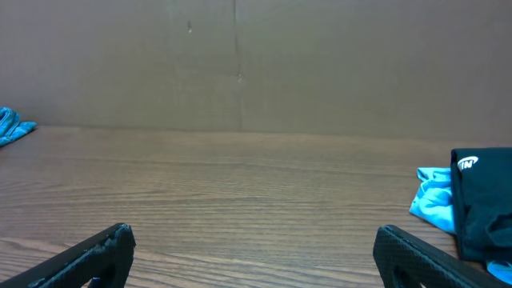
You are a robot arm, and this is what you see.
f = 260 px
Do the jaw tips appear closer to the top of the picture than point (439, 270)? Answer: Yes.
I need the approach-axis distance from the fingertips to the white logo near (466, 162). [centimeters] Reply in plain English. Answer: The fingertips would draw level with the white logo near (466, 162) after a forward move of 23.9 cm.
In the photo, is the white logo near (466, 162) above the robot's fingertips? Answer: Yes.
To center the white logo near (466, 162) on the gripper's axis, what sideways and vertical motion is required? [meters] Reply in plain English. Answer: To line the gripper up with the white logo near (466, 162) in its own frame, it should move 0.290 m to the right and 0.099 m down.
